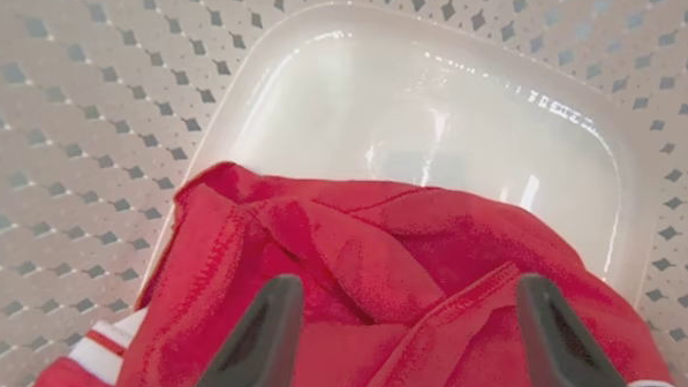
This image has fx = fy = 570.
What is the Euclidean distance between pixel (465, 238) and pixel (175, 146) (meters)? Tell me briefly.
0.113 m
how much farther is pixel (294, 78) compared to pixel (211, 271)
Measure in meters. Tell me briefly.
0.041 m more distance.
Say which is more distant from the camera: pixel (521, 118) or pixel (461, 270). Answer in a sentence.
It would be pixel (521, 118).
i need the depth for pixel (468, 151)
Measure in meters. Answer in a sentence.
Its depth is about 0.231 m.
